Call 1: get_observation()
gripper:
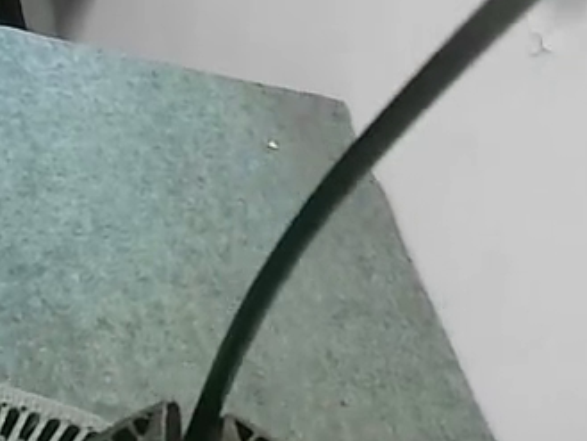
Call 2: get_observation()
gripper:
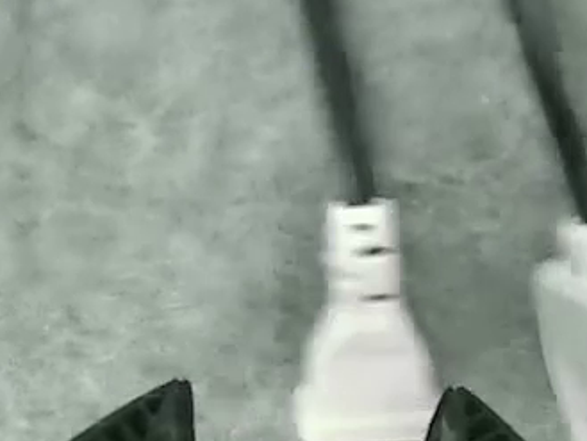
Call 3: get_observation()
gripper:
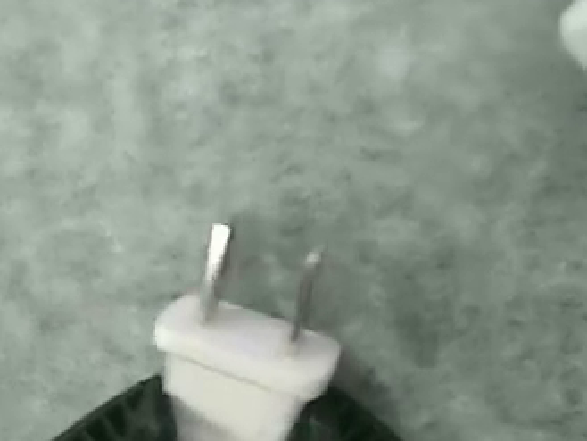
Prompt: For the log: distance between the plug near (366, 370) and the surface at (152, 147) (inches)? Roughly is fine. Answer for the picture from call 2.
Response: 2

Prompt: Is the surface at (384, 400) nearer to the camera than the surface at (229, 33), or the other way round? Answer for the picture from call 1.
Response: surface at (384, 400)

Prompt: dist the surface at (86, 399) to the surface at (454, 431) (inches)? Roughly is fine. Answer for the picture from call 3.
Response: 2

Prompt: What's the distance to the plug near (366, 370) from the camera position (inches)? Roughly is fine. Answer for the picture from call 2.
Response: 5

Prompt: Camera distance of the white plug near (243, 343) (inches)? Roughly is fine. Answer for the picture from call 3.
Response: 4

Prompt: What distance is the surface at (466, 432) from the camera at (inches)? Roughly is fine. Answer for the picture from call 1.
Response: 23

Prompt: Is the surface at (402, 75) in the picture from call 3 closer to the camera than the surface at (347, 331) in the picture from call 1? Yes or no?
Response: Yes.

